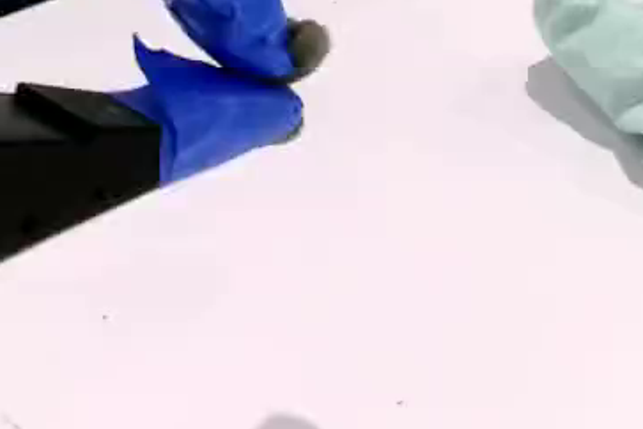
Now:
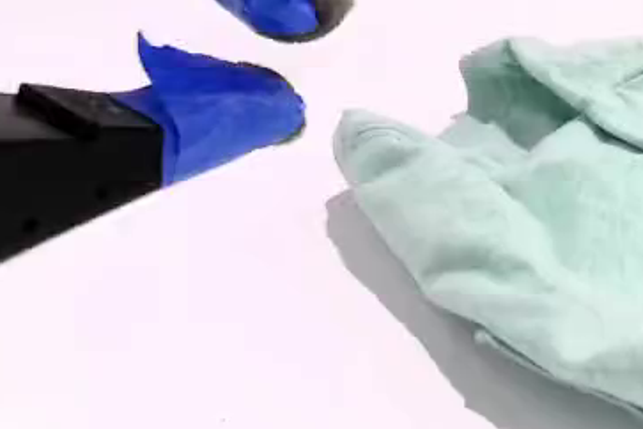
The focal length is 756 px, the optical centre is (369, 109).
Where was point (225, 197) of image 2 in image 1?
[368, 163]
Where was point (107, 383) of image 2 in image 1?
[266, 355]
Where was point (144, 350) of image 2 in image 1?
[301, 320]
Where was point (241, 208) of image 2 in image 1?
[386, 173]
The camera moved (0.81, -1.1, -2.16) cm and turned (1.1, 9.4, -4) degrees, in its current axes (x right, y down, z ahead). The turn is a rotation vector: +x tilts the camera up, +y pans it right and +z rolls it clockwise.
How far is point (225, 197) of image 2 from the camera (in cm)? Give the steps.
In image 1: (368, 163)
Lens distortion: too large to triangulate
Depth ≈ 26.8 cm
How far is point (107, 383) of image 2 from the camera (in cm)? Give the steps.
In image 1: (266, 355)
Lens distortion: too large to triangulate
Depth ≈ 18.1 cm
